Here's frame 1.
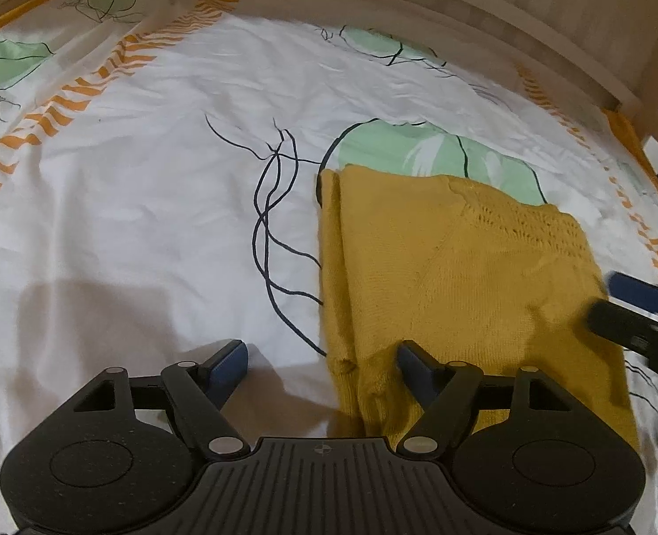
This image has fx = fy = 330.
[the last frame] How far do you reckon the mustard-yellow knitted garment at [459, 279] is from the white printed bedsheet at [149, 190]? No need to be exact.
203 mm
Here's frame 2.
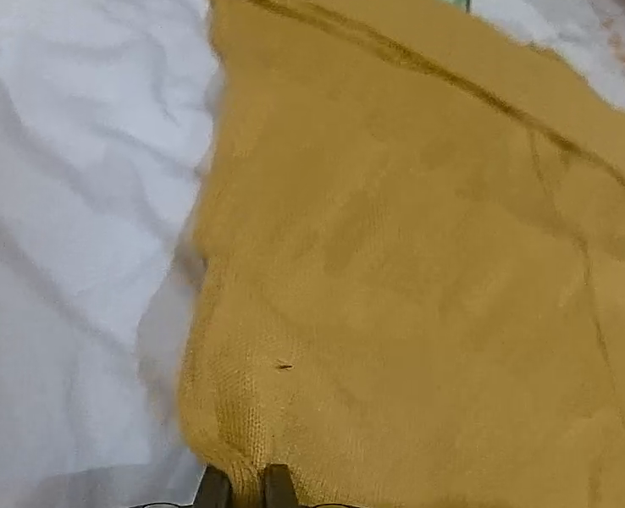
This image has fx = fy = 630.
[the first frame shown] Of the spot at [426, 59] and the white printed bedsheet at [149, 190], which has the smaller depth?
the white printed bedsheet at [149, 190]
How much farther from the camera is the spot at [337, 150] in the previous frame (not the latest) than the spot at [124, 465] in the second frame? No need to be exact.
119 mm
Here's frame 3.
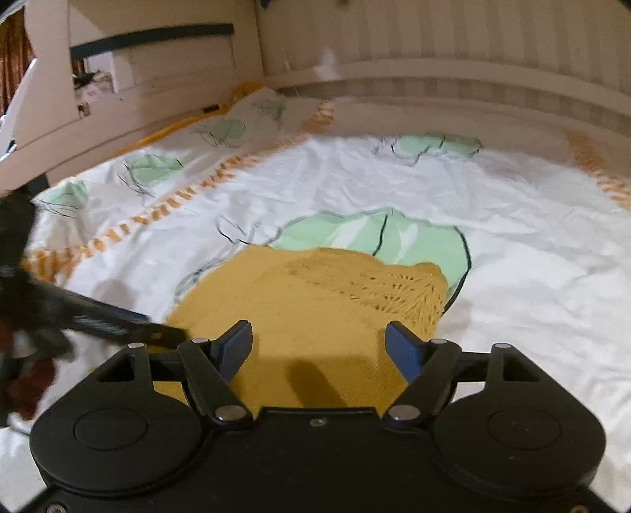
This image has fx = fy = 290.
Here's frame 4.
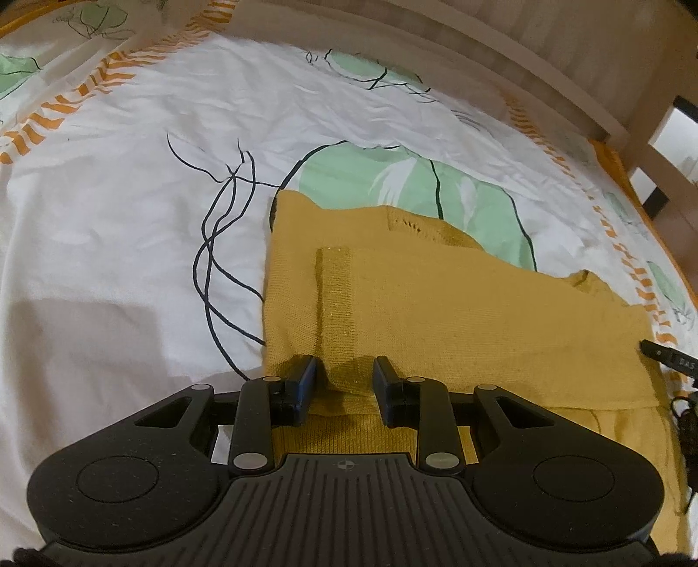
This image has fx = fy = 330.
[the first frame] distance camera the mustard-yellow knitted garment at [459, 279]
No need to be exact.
196 mm
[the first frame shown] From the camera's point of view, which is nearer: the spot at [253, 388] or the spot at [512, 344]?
the spot at [253, 388]
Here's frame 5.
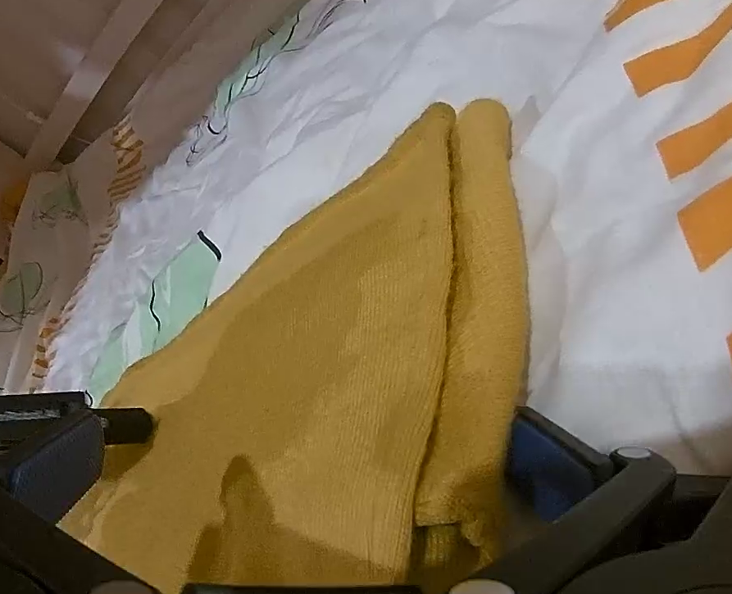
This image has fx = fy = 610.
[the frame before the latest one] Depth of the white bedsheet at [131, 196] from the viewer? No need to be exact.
169 mm
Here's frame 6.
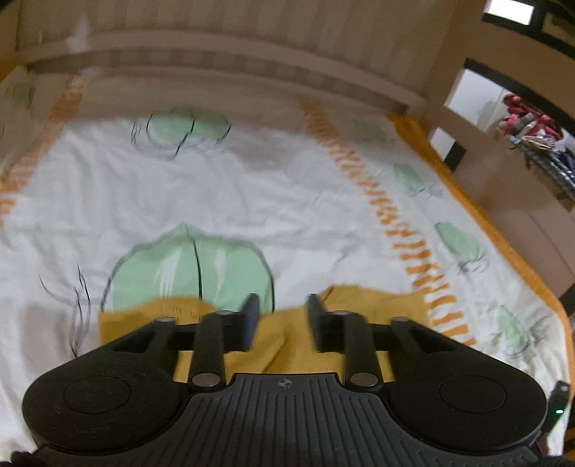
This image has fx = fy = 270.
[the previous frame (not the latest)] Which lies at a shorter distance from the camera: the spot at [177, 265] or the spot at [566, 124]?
the spot at [566, 124]
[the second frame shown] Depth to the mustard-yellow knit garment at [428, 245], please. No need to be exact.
247 mm
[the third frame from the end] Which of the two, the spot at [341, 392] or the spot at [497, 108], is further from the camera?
the spot at [497, 108]
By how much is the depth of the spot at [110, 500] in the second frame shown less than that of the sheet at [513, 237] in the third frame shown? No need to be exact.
133 mm
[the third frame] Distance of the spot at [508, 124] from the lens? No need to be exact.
646 mm
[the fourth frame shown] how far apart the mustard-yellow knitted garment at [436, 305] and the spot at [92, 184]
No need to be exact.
239 mm
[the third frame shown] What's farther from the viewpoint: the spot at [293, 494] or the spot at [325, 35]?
the spot at [325, 35]
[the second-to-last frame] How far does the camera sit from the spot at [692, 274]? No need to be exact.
114 mm
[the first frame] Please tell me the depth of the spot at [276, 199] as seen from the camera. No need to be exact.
207 mm
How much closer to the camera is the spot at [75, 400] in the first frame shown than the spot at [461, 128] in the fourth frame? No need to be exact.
359 mm
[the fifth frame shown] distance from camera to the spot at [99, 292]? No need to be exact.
703 mm
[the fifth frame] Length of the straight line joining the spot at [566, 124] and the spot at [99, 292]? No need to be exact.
659 mm
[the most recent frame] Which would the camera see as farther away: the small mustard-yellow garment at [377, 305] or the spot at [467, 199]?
the spot at [467, 199]
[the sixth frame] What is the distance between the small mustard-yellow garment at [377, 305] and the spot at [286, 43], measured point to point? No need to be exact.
925 mm
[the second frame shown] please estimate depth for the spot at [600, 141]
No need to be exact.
440 mm
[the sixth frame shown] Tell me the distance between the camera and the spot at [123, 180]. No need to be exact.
421 mm
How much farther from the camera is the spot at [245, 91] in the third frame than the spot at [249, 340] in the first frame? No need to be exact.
915 mm
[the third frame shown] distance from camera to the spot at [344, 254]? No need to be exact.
259 mm
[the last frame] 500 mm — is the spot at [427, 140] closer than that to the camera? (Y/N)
N
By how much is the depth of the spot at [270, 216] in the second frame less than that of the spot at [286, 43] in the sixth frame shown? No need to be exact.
575 mm
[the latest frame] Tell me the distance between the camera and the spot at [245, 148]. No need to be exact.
587 mm
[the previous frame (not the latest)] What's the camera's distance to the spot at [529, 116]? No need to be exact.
193 mm
